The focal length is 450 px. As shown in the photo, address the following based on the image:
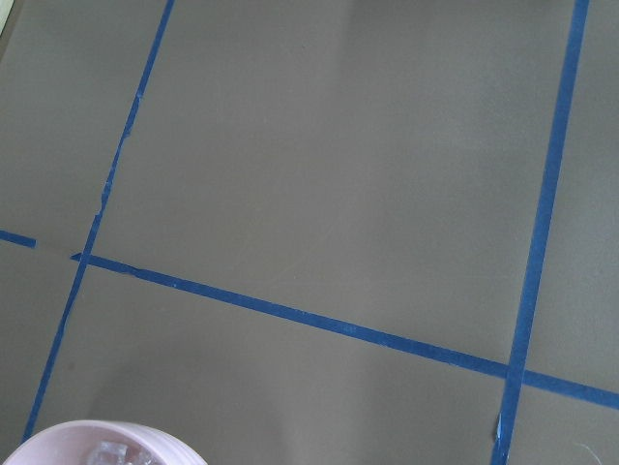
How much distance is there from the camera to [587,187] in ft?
1.054

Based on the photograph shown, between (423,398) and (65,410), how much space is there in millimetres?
329

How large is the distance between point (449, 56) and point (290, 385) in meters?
0.300

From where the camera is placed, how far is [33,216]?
0.483 m

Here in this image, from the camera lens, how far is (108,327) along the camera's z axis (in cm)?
42.2

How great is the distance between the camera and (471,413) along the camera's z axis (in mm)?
313

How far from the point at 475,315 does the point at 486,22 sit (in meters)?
0.240

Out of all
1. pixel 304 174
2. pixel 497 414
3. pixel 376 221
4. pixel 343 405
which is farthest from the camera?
pixel 304 174

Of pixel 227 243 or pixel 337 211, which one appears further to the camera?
pixel 227 243

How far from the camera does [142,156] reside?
0.454m

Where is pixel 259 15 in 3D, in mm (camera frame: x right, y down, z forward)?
(-51, -214, 446)

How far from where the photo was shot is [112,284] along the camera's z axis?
43.2 cm

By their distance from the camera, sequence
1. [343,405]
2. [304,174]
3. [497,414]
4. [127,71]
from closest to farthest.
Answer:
[497,414]
[343,405]
[304,174]
[127,71]

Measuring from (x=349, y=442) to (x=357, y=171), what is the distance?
213 millimetres

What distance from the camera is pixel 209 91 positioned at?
1.462ft

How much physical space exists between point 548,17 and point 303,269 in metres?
0.283

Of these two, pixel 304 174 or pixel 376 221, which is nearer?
pixel 376 221

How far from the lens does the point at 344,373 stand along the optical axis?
0.346 meters

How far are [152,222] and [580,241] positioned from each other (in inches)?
14.32

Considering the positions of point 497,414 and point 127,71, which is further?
point 127,71

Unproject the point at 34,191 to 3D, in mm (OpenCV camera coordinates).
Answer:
(-304, -44, 491)

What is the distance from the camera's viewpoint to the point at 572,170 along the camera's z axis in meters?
0.327

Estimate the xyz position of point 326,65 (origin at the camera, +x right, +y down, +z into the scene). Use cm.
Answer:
(1.4, -15.2, 41.0)
